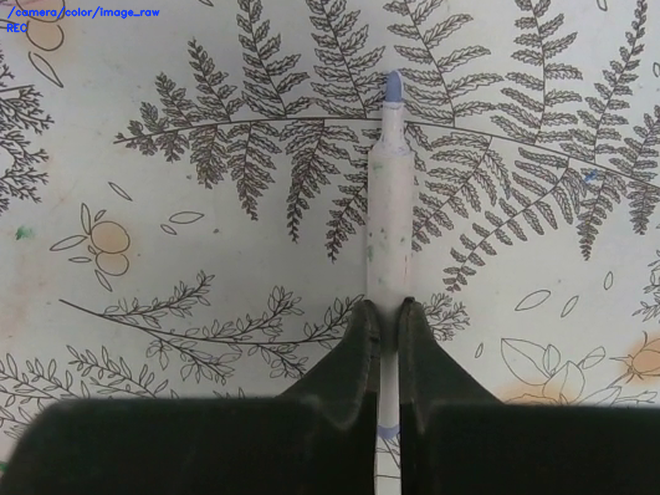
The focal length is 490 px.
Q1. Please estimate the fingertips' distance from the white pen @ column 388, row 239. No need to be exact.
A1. 24 millimeters

